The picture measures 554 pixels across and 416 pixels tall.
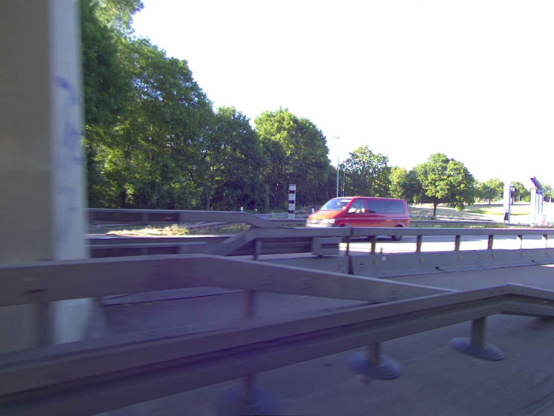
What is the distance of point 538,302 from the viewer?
13.8 feet

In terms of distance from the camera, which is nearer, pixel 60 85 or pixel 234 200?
pixel 60 85

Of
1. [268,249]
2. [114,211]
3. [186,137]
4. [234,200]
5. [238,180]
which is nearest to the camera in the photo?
[114,211]

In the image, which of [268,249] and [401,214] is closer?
[268,249]

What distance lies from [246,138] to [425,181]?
157ft

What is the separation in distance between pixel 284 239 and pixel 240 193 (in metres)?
34.0

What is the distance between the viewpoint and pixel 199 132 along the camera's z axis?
28590mm

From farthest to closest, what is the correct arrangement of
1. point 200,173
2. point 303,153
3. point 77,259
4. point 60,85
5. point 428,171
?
point 428,171 > point 303,153 > point 200,173 > point 77,259 > point 60,85

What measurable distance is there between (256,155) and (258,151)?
7.36 ft

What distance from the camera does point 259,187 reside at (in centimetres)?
4490

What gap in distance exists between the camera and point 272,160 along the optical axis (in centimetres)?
4610

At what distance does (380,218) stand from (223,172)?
23.1 meters

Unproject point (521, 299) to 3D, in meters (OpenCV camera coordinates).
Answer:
(2.94, 1.06, 4.10)

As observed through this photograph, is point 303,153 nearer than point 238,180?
No

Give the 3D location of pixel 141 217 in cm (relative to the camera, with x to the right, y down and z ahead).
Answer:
(-185, 13, 464)

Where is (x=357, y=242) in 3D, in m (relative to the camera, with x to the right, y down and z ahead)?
(3.08, 1.25, 13.03)

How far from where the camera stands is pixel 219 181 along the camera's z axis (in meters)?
39.2

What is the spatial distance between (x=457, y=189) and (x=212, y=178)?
56046 mm

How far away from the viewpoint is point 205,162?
3292 cm

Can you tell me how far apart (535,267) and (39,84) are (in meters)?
10.4

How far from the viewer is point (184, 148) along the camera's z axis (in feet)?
97.4

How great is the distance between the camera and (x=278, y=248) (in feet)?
19.9

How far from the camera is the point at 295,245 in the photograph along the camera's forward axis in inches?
245
